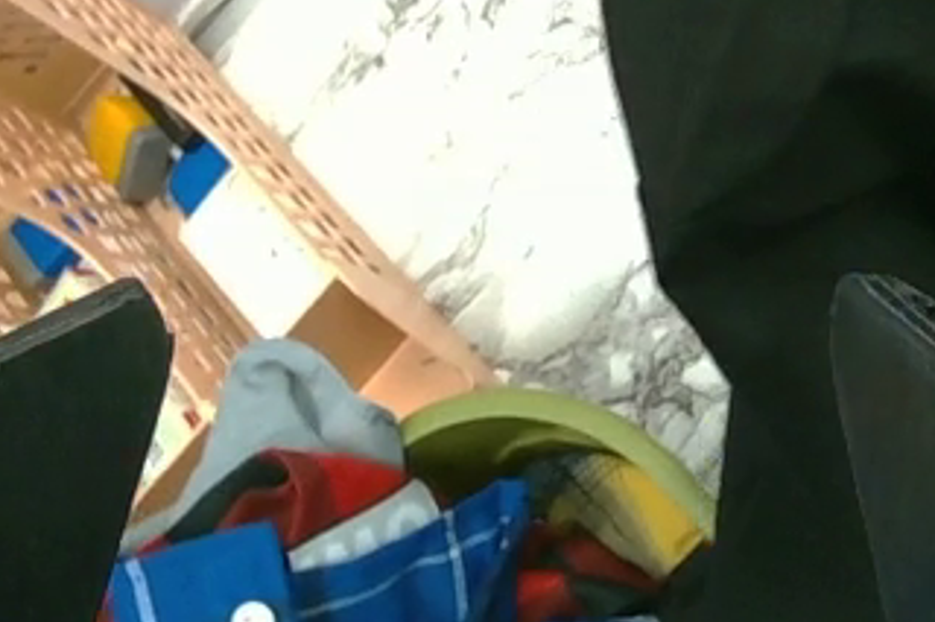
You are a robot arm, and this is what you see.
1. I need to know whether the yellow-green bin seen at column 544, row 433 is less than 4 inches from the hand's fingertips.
no
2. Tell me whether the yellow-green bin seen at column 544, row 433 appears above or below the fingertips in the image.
below
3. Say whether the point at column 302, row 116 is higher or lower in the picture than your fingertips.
higher
